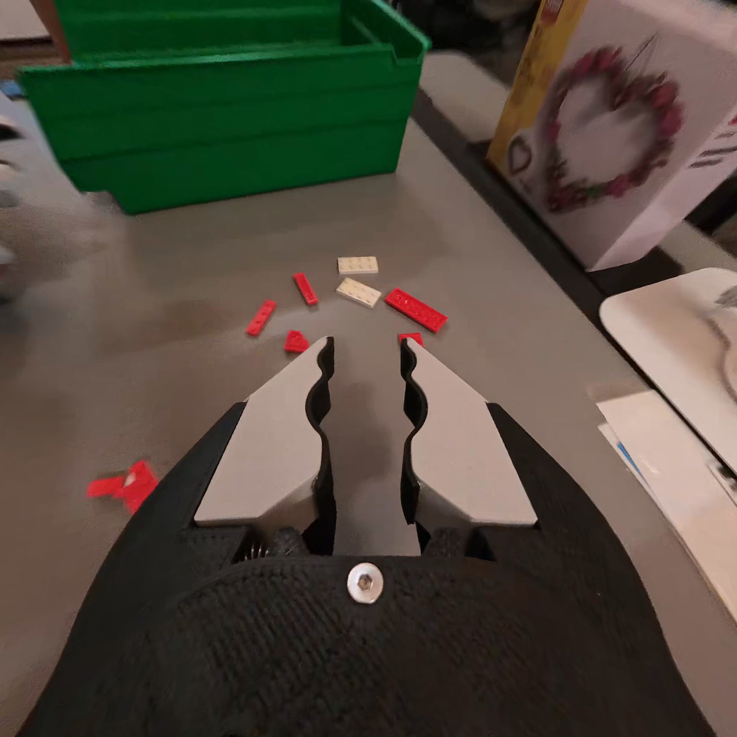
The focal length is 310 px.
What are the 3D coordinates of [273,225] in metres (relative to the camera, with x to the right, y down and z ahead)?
(-0.087, -0.130, 0.282)

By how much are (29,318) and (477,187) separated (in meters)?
0.405

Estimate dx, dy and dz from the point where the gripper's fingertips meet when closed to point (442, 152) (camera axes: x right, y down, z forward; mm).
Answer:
(87, -239, 208)

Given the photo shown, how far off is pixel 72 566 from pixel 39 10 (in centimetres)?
294.8

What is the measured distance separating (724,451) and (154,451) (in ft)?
1.152

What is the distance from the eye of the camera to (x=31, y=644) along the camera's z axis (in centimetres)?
13.7

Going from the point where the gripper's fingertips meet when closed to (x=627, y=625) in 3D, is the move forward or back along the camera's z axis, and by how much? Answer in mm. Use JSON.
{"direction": "back", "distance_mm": 105}

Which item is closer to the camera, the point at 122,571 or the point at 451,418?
the point at 122,571

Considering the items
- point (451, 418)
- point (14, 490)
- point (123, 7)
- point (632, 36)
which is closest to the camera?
point (451, 418)

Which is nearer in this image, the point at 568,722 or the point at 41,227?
the point at 568,722

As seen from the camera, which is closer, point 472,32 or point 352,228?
point 352,228

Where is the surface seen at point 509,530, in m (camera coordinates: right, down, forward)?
(0.028, 0.032, 0.061)

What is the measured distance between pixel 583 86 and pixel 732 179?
2.090m

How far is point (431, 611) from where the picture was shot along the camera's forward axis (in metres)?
0.047

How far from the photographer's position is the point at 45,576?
0.489 feet

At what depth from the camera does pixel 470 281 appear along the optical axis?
0.261 metres

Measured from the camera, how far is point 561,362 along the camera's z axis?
8.93 inches

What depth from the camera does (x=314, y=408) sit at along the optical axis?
9.7cm

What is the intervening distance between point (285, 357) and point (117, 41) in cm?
38.9

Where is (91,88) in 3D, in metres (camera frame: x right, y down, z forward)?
(-0.177, -0.179, 0.198)

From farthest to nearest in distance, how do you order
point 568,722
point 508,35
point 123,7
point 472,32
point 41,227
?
point 508,35 → point 472,32 → point 123,7 → point 41,227 → point 568,722

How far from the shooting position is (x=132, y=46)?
0.318 meters

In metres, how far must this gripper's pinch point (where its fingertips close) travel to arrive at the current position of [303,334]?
0.088

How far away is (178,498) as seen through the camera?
0.068 metres

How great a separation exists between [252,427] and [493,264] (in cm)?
25.9

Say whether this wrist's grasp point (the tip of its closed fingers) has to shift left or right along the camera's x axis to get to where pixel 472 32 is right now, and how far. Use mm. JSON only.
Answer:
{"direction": "right", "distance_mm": 581}

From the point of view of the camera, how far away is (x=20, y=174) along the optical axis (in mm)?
296
